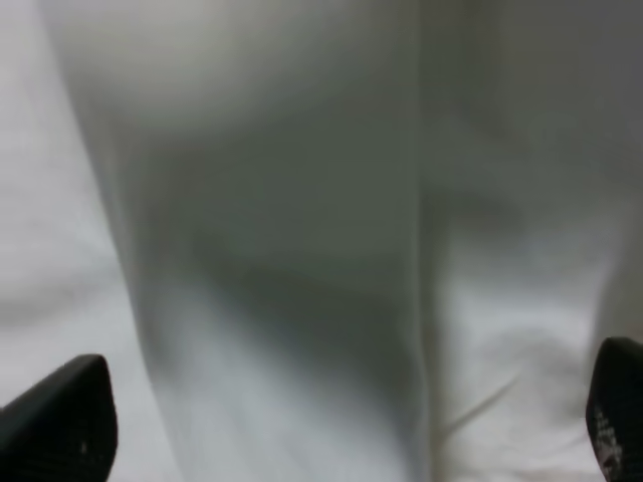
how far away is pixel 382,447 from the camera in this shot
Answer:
Close to 0.150 m.
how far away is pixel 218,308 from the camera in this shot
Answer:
Close to 0.140 m.
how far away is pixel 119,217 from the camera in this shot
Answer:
Close to 0.132 m.
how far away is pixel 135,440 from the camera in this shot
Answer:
Close to 0.162 m.
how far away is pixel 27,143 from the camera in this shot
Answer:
Close to 0.127 m.
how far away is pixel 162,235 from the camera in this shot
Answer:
Close to 0.133 m.
